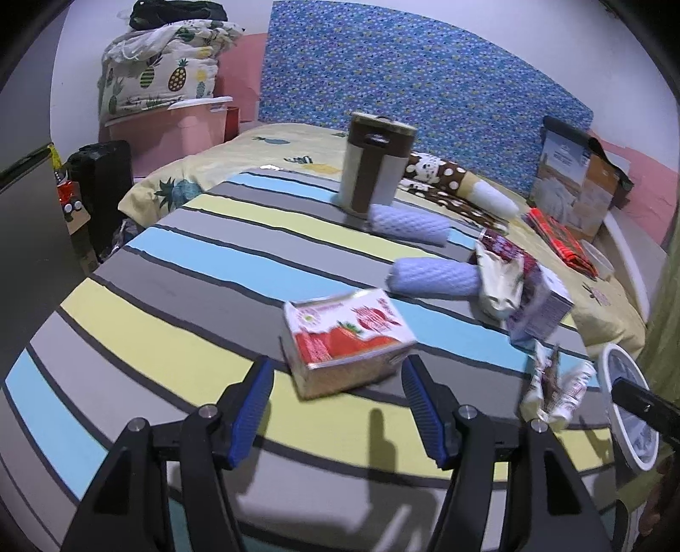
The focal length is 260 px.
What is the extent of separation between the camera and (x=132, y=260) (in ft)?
0.649

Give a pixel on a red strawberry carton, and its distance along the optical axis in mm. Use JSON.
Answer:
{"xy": [349, 340], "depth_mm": 145}

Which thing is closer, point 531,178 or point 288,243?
point 288,243

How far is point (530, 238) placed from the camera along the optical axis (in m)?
0.707

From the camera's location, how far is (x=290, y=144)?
89.0cm

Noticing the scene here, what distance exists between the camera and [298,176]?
417 mm

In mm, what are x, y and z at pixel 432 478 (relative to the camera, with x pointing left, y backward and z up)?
(-56, -117, -108)

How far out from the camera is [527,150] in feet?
3.345

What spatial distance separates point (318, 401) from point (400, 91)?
4.697 ft

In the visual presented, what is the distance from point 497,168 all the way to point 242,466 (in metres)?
1.621

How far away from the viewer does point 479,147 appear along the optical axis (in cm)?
110.8

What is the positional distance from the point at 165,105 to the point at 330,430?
3.459 ft

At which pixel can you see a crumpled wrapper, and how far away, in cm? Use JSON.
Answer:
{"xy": [502, 280], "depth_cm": 22.6}

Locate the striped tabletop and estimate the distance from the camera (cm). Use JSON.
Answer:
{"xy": [170, 272], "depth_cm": 19.8}

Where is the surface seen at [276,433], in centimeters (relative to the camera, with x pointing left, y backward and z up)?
(3.3, -12.7, -7.7)

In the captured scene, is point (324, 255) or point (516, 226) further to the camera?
point (516, 226)

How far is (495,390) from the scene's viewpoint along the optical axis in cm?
17.1

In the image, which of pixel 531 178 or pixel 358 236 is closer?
pixel 358 236

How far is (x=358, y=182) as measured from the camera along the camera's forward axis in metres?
0.270

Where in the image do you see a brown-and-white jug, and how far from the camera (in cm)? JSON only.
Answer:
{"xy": [374, 166], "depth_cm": 25.5}

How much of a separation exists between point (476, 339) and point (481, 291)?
4.9cm
